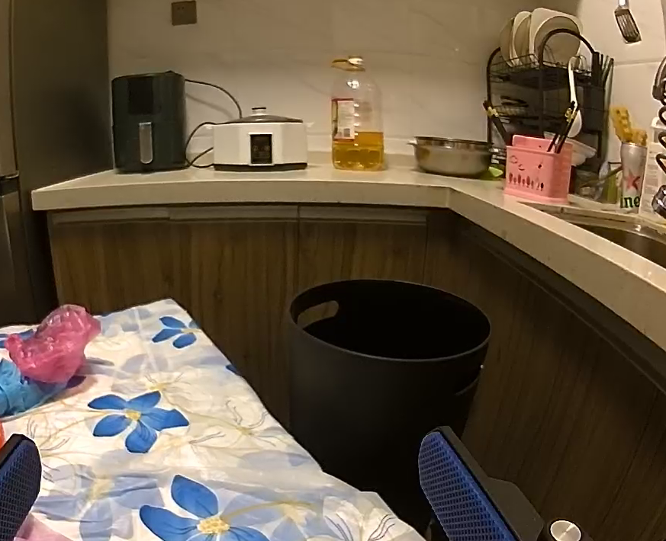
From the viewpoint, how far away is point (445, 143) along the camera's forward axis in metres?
1.326

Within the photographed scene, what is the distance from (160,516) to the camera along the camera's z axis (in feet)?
0.926

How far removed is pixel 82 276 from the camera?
3.329 ft

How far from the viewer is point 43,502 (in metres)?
0.265

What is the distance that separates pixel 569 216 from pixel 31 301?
1234 millimetres

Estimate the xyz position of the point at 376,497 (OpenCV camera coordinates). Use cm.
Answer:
(4.2, 18.0, 34.3)

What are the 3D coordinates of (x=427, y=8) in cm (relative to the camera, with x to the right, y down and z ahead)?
(37.0, -89.9, 140.6)

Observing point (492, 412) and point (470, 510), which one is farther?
point (492, 412)

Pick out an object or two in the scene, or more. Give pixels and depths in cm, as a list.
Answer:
- black trash bin (389,372): 39.5 cm

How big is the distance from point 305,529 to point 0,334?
518mm

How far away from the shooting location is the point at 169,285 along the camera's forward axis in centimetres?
103.9

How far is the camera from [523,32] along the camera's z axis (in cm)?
115.8

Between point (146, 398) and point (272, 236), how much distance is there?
2.079 ft

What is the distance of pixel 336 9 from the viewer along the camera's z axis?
4.557 feet

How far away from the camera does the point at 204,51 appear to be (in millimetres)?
1388

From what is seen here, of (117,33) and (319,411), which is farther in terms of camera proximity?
(117,33)

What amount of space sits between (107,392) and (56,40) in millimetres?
1055

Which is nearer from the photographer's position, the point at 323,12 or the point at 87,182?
the point at 87,182
